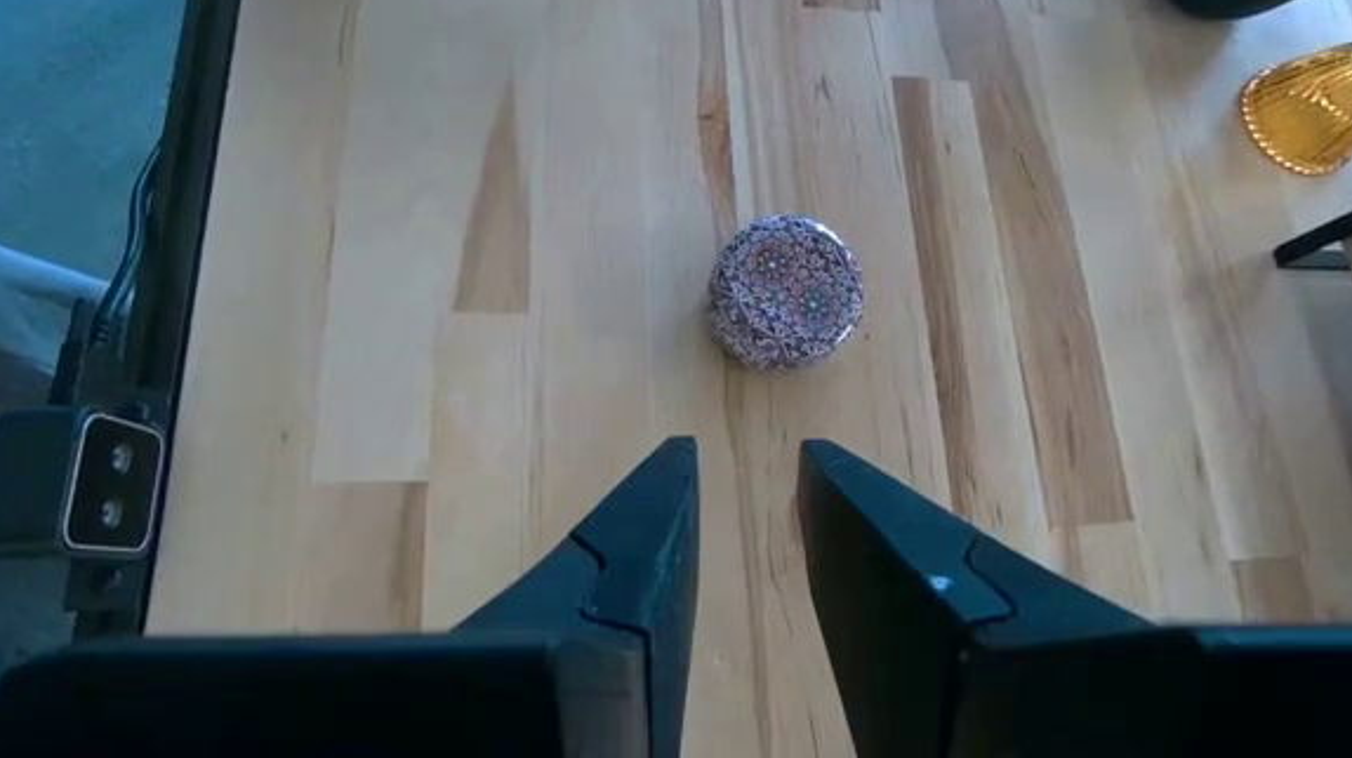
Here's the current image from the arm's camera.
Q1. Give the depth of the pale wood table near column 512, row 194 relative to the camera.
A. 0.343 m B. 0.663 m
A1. A. 0.343 m

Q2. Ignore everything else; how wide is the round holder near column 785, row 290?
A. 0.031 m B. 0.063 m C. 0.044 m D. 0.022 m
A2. B. 0.063 m

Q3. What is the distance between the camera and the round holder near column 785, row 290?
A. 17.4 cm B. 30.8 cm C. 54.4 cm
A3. B. 30.8 cm

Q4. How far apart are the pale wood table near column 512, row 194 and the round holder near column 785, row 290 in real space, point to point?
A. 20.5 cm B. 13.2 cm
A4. B. 13.2 cm

